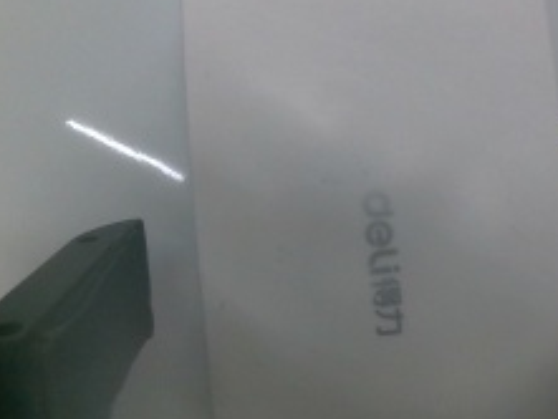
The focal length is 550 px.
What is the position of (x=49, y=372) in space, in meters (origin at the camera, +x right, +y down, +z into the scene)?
(-0.026, 0.018, 0.063)

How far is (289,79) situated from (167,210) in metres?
0.05

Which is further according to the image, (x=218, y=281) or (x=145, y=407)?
(x=145, y=407)

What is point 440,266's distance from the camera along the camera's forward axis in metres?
0.08

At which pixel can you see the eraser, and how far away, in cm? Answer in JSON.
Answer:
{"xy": [382, 223], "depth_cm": 8.5}

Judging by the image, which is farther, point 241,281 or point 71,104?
point 71,104

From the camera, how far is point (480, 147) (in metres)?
0.08

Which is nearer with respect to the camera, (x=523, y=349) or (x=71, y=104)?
(x=523, y=349)

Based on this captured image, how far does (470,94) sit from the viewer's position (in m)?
0.09

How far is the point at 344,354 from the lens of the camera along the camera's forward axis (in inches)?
3.27

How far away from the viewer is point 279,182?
0.09 meters

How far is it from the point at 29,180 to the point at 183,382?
2.28 inches

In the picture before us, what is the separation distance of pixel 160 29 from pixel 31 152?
41 millimetres

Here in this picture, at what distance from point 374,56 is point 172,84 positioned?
0.172 ft

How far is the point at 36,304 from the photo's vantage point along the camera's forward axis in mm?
70

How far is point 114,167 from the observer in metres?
0.13

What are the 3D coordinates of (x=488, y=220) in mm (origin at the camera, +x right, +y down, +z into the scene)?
(33, 2, 83)

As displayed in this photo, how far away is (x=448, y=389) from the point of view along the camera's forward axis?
0.08 metres
